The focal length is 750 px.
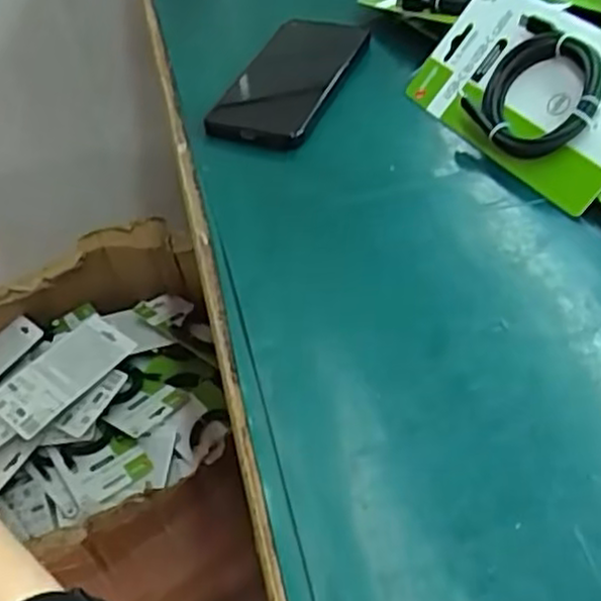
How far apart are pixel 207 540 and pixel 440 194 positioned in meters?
0.575

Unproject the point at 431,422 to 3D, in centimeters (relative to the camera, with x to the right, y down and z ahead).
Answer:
(6.3, 5.9, 35.8)

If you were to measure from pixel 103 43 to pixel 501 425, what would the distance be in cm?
115.2

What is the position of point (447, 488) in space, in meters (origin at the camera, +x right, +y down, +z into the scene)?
(0.066, 0.084, 0.331)

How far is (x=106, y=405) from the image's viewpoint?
0.964 m

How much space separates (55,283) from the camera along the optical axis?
1.060 meters

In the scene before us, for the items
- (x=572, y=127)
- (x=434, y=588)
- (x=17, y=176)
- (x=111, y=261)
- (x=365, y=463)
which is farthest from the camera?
(x=17, y=176)

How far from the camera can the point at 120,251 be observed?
106.3 cm

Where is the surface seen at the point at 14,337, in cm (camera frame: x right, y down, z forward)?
(-38.9, 5.1, 104.0)

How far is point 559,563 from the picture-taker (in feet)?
0.996

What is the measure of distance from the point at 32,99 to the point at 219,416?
2.470 ft

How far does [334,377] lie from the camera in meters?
0.382

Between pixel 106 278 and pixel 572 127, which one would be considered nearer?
pixel 572 127

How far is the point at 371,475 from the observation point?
13.40 inches

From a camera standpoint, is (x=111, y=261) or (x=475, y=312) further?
(x=111, y=261)

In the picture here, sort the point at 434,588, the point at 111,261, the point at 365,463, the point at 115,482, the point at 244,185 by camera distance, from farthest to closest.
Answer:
the point at 111,261, the point at 115,482, the point at 244,185, the point at 365,463, the point at 434,588

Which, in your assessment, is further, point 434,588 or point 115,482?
point 115,482

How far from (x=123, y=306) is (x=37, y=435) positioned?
0.237 meters

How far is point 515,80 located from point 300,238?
178 mm

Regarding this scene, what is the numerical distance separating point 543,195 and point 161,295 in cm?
74.6

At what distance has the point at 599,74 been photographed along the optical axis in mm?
445

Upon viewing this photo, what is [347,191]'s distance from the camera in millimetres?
487

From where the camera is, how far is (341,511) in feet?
1.084
